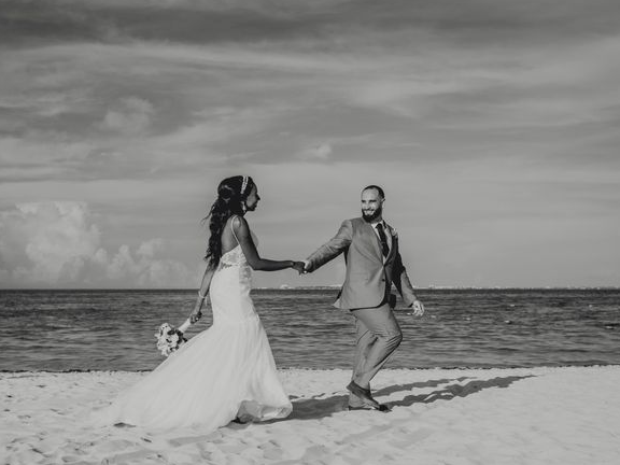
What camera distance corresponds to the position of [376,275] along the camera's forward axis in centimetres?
733

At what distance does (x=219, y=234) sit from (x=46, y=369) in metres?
12.4

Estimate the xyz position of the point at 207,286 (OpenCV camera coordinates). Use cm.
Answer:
(-105, 55, 659)

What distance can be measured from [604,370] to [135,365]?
1135 centimetres

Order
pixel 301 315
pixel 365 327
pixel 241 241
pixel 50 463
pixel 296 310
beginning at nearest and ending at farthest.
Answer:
pixel 50 463 < pixel 241 241 < pixel 365 327 < pixel 301 315 < pixel 296 310

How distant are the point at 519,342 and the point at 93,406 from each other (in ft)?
65.3

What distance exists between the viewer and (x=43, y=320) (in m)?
42.6

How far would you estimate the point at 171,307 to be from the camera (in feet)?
239

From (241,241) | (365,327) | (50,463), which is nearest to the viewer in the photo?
(50,463)

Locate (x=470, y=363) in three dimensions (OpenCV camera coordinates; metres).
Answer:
(4.43, 3.60, 17.93)

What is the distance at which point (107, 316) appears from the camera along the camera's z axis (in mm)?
45551

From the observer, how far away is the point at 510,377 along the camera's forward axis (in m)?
12.1

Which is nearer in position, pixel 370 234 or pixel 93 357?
pixel 370 234

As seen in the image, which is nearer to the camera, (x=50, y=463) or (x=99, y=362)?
(x=50, y=463)

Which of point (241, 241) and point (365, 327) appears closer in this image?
point (241, 241)

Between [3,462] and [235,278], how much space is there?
254cm

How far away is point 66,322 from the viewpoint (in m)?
40.0

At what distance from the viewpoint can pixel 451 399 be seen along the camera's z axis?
29.5 feet

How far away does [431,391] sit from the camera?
9.85m

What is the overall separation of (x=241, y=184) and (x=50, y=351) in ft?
58.2

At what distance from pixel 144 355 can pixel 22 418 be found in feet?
40.8

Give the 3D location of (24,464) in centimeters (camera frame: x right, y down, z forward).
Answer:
(-225, 183, 506)

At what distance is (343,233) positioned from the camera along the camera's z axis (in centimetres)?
745
